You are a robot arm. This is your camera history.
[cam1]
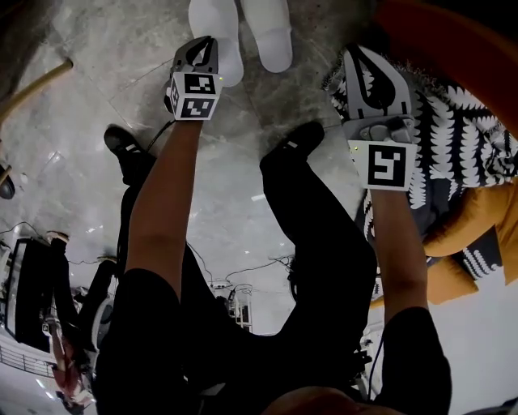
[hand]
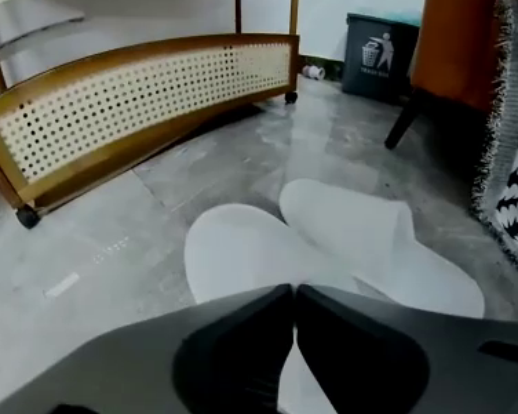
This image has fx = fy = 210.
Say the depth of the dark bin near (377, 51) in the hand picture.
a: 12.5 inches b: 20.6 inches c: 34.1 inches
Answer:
b
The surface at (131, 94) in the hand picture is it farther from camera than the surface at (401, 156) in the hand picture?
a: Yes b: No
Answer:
b
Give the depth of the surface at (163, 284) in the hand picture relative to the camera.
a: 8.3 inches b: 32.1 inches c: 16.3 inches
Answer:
a
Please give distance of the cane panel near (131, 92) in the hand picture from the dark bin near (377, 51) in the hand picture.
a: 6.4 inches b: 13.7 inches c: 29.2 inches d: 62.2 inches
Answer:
c
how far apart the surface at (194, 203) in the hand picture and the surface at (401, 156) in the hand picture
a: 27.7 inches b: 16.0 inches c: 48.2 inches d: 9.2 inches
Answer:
b
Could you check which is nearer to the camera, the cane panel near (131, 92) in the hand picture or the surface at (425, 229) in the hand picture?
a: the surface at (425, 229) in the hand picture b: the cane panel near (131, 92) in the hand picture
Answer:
a
